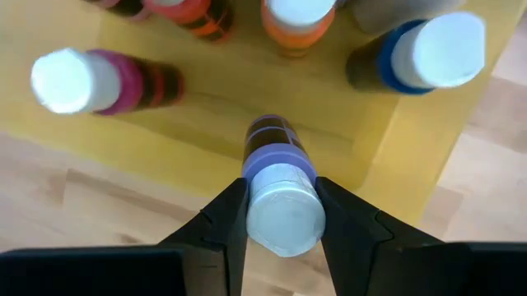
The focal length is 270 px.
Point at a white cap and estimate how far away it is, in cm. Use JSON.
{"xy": [76, 81], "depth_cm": 11.2}
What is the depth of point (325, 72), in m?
0.196
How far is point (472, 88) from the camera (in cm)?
18.9
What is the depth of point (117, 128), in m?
0.221
